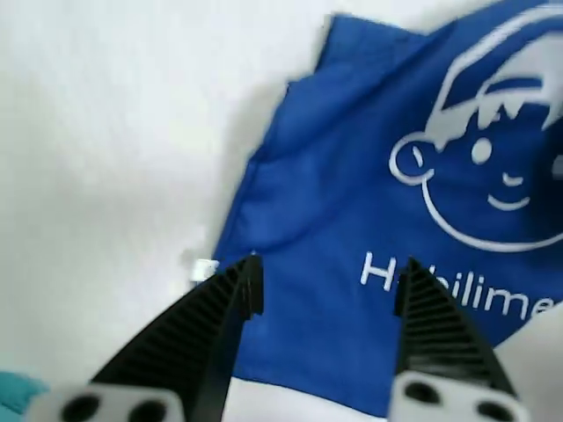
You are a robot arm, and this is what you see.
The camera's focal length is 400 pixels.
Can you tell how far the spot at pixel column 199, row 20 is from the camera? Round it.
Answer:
Its depth is about 22 cm.
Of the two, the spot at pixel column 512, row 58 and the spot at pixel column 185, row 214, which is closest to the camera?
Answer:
Going with the spot at pixel column 512, row 58.
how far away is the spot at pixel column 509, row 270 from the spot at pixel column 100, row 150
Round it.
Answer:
Roughly 24 cm in a straight line.
